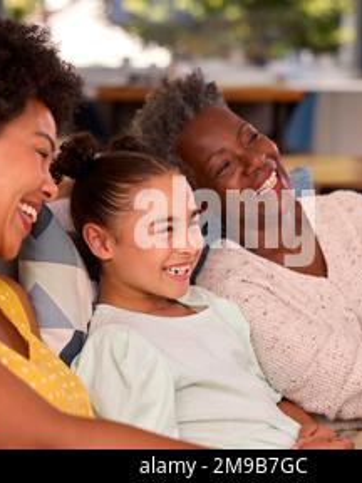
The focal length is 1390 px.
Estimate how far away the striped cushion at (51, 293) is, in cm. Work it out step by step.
Edges: (37, 216), (81, 348)
Actual span ≈ 20.0 cm
Span in the image = √((81 − 37)² + (348 − 216)²) = 139 px
Depth = focal length × actual span ÷ span in the image = 1390 × 20.0 ÷ 139 = 200.0 cm
